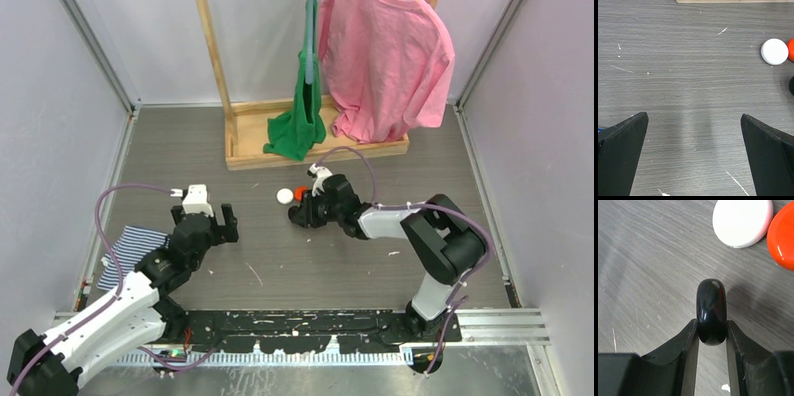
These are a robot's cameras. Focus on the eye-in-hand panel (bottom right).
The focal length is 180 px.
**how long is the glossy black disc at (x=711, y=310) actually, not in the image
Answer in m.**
Roughly 0.046 m

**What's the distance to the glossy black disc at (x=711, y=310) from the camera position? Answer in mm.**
Roughly 116 mm

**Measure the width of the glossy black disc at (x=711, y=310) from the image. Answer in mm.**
Roughly 20 mm

